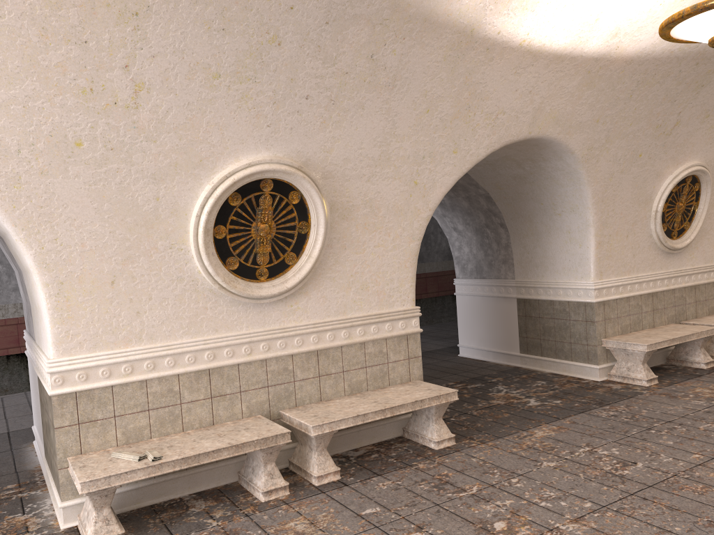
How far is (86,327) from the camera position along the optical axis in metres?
4.55

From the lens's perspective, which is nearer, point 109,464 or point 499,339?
point 109,464

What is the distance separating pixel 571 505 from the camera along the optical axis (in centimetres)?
426

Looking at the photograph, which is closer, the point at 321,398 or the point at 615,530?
the point at 615,530

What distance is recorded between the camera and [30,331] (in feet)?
19.8

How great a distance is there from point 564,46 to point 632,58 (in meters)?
1.01

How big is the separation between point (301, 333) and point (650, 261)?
5.15m

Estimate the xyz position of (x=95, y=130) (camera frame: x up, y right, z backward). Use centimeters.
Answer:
(92, -176, -415)

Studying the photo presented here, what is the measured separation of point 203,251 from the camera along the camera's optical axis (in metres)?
4.82

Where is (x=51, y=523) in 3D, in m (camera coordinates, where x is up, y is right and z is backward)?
(-1.89, -2.26, -4.57)

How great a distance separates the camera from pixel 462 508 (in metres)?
4.34

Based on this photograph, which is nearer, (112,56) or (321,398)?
(112,56)

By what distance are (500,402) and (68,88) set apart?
5.31m

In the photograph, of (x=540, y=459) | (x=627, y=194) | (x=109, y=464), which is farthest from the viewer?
(x=627, y=194)

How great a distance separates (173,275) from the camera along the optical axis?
4838 mm

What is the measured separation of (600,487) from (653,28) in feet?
13.5

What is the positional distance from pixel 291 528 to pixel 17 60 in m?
3.43

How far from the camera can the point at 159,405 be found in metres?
4.83

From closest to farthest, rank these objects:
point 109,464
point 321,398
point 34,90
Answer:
point 34,90 < point 109,464 < point 321,398

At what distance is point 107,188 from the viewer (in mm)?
4386

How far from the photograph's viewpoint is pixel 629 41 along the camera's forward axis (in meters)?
5.78

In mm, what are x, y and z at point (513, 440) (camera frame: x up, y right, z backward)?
(-1585, 1432, -5657)

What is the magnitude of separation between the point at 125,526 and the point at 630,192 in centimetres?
655
